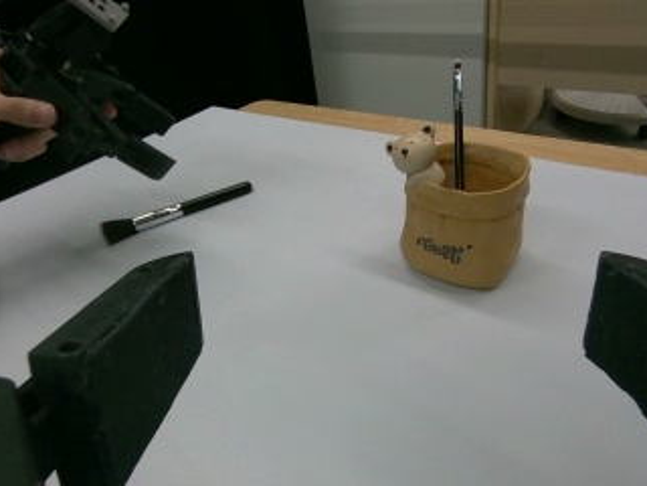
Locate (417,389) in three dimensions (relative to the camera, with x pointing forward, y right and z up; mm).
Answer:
(236, 52, -80)

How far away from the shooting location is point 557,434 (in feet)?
0.66

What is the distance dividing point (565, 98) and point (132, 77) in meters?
1.62

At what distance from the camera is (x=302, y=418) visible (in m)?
0.24

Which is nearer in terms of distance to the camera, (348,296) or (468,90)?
(348,296)

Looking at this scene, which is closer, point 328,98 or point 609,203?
point 609,203

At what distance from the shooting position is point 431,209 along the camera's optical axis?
0.27 meters

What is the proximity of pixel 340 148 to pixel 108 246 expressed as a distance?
0.863 ft

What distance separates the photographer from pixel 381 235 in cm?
35.9

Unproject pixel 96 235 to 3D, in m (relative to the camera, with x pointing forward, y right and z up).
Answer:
(0.442, -0.221, 0.007)

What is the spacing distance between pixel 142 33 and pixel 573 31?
4.000 feet

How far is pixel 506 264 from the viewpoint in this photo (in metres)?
0.28

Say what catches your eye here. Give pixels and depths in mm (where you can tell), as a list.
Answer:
- thin brush (455, 122)
- tan fabric pot (468, 217): 256 mm

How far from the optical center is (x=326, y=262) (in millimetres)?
344

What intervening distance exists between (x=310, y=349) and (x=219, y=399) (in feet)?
0.20

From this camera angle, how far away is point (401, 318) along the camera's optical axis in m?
0.28

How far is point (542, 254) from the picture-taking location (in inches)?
12.05
